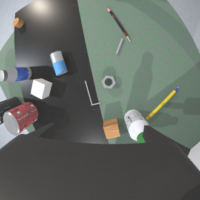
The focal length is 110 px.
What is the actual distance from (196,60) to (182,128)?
256 mm

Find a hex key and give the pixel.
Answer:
(89, 95)

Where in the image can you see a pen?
[161,104]

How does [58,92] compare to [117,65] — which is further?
[58,92]

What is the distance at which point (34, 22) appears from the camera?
0.251m

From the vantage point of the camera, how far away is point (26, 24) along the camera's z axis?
0.252m

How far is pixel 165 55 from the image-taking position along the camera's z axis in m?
0.256

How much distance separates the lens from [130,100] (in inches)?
11.71

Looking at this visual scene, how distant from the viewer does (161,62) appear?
0.863 ft

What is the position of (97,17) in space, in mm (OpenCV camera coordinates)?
(-11, -236, 243)

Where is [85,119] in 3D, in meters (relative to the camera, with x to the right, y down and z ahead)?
(-0.045, 0.058, 0.320)

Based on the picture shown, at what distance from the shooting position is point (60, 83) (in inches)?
11.71

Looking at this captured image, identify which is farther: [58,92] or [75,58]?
[58,92]

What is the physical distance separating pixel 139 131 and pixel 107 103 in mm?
128

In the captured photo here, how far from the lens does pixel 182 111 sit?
0.294 m

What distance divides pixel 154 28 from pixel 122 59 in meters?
0.144

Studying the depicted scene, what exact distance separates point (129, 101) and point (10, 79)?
33.9 cm

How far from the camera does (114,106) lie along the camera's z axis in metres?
0.305

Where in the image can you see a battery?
(58,63)

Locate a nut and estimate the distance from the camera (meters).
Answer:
(110,86), 0.274 meters

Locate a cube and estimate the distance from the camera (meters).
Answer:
[41,88], 0.260 meters

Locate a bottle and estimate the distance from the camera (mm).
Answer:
(135, 125), 222 mm
